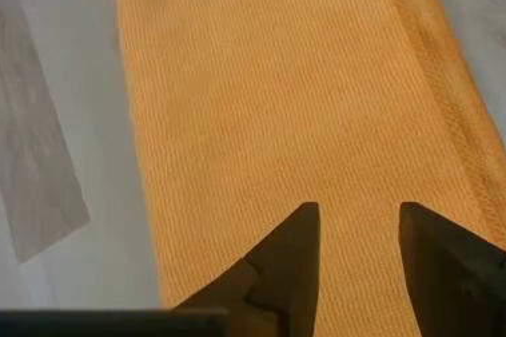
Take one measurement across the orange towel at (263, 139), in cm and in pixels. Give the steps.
Actual size ≈ 15.8 cm
Edges: (139, 159), (483, 104)
Size in the image = √((483 - 139)² + (159 - 104)²) = 348 px
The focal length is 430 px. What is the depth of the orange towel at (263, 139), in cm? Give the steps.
Depth = focal length × actual size / size in the image = 430 × 15.8 / 348 = 19.5 cm
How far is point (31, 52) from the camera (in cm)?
24.6
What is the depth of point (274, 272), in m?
0.068
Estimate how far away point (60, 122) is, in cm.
22.9
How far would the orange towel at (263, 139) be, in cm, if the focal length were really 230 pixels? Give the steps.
Depth = focal length × actual size / size in the image = 230 × 15.8 / 348 = 10.4 cm
